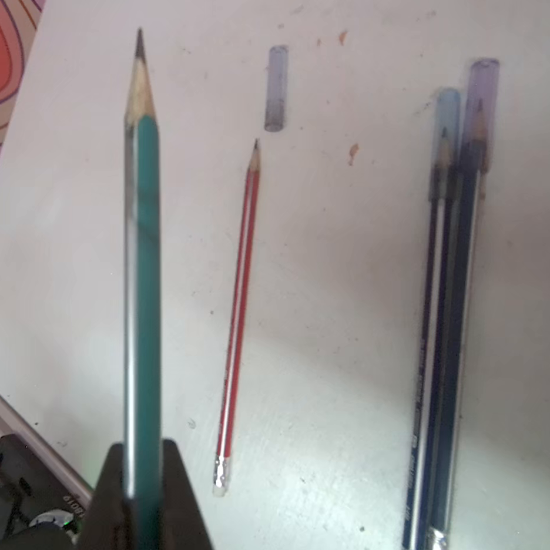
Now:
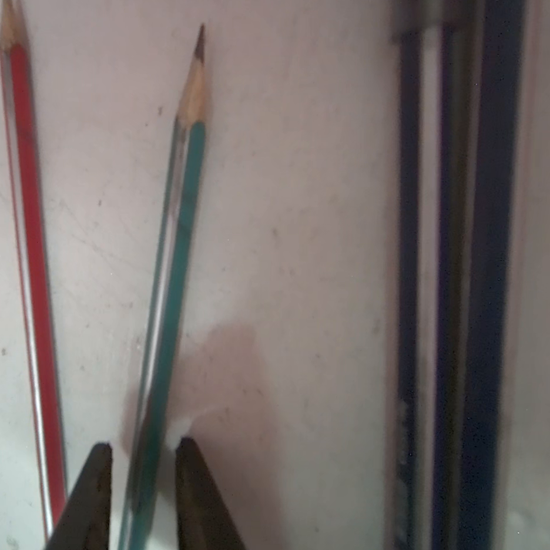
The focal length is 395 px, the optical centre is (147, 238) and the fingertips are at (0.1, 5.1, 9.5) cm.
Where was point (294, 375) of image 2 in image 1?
[374, 331]
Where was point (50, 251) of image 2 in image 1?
[252, 264]
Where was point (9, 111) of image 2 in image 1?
[247, 197]
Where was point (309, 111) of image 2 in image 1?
[393, 220]
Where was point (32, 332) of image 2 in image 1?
[235, 303]
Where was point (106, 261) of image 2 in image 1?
[284, 272]
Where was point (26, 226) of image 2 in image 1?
[245, 251]
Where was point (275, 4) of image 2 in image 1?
[383, 178]
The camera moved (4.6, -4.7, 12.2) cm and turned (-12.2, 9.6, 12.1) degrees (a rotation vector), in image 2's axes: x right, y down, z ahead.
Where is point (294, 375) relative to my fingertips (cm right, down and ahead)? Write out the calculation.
In image 1: (374, 331)
Lens distortion: small
Without the rotation = (374, 331) rotated by (12.2, -9.6, -12.1) degrees = (295, 204)
Parallax in y = 204 - 375 = -171 px
Pixels from centre = 204 - 238 = -34 px
Depth = (focal length * move down - pixels from centre * move ahead) / parallax = (395 * (-4.7) - (-34) * 12.2) / (-171) = (-1856.5 - (-414.8)) / (-171) = -1441.7 / (-171) = 8.4 cm
Right of the camera ≈ 3.1 cm
Down from the camera ≈ 2.7 cm
Offset = (right, down, depth) - fingertips = (3.1, 2.7, 8.4) - (0.1, 5.1, 9.5) = (3.0, -2.4, -1.1) cm
Would the fingertips close on that exact spot? no
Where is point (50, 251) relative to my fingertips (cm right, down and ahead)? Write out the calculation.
In image 1: (252, 264)
Lens distortion: small
Without the rotation = (252, 264) rotated by (12.2, -9.6, -12.1) degrees = (179, 165)
Parallax in x = 179 - 50 = 129 px
Pixels from centre = 179 - 147 = 32 px
Depth = (focal length * move right - pixels from centre * move ahead) / parallax = (395 * 4.6 - 32 * 12.2) / 129 = (1817 - 390.4) / 129 = 1426.6 / 129 = 11.1 cm
Right of the camera = (x - centre x) * depth / focal length = (50 - 147) * 11.1 / 395 = -2.7 cm
Down from the camera = (y - centre y) * depth / focal length = (251 - 238) * 11.1 / 395 = 0.4 cm
Offset = (right, down, depth) - fingertips = (-2.7, 0.4, 11.1) - (0.1, 5.1, 9.5) = (-2.8, -4.7, 1.6) cm
Would the fingertips close on that exact spot? no
